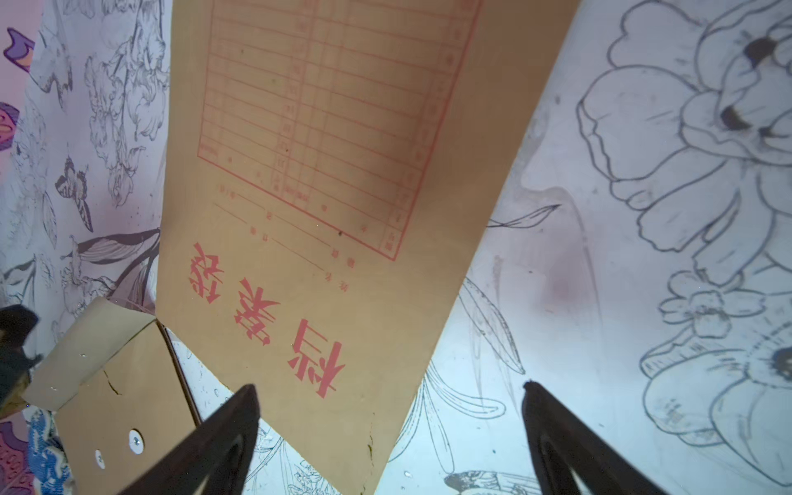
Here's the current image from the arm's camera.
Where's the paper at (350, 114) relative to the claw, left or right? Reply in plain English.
I'd say left.
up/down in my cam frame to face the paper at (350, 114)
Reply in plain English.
The answer is up.
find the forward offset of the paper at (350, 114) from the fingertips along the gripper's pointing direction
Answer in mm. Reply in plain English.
About 102 mm.
